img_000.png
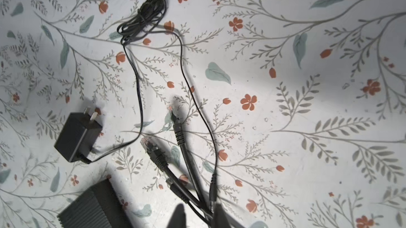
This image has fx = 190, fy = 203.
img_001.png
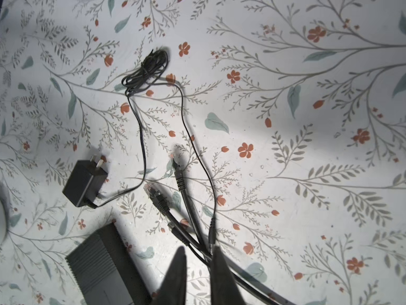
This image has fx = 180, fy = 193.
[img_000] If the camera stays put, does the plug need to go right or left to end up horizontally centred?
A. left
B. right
B
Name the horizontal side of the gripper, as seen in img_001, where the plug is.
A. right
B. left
B
